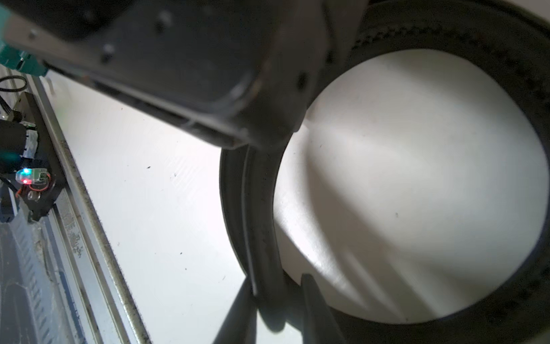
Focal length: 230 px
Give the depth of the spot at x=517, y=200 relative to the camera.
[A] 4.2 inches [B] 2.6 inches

[A] 4.2 inches

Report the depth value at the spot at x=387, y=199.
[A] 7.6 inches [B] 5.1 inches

[B] 5.1 inches

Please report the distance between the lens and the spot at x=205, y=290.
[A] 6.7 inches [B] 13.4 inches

[A] 6.7 inches

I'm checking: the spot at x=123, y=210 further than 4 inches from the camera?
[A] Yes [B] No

[A] Yes

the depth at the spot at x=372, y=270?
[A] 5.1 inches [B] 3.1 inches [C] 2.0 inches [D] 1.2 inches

[A] 5.1 inches

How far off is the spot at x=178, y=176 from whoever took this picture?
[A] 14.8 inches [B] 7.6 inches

[B] 7.6 inches

